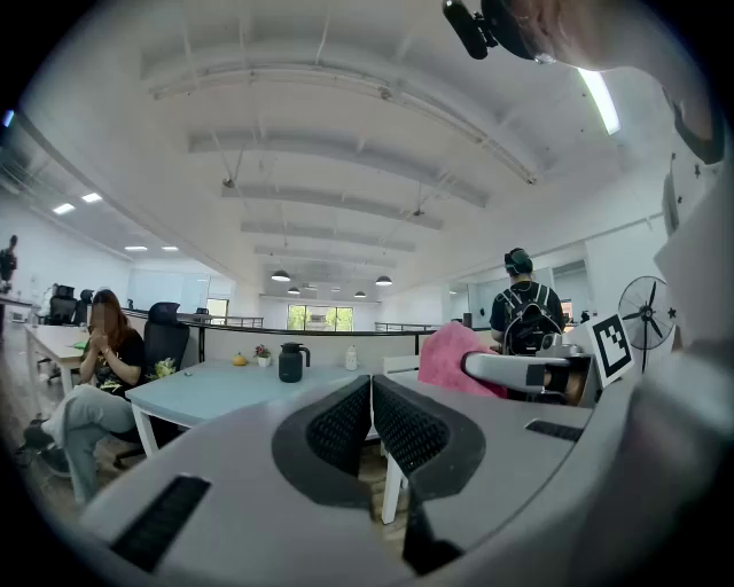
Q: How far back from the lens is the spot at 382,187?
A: About 3.22 m.
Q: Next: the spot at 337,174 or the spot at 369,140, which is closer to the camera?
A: The spot at 369,140.
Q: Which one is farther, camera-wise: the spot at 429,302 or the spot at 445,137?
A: The spot at 429,302.
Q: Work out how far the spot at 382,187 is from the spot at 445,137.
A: About 1.57 m.
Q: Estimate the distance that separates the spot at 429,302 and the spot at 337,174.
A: About 4.19 m.
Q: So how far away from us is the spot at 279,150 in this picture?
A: About 1.97 m.
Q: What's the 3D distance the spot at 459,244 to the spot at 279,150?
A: About 4.47 m.
